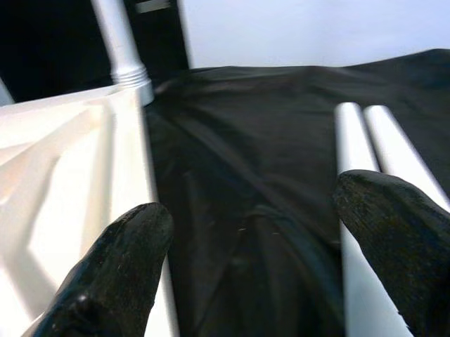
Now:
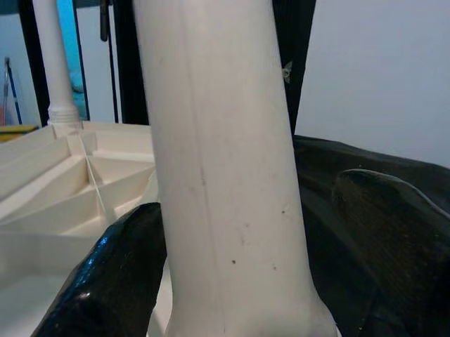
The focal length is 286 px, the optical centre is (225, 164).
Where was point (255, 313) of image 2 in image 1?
out of view
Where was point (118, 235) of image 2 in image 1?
on the gripper
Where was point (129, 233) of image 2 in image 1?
on the gripper
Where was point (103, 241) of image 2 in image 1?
on the gripper
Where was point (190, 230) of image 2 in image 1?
out of view
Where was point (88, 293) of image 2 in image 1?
on the gripper
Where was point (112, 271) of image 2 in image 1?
on the gripper
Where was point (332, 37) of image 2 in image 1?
out of view
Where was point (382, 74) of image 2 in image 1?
out of view
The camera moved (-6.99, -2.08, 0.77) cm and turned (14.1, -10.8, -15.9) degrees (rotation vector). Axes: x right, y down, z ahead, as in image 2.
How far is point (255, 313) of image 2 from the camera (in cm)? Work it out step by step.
In image 1: out of view, so can't triangulate
Estimated depth ≈ 7.0 cm
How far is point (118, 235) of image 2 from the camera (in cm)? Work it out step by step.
In image 1: it moves with the camera, so can't triangulate
Estimated depth ≈ 7.2 cm
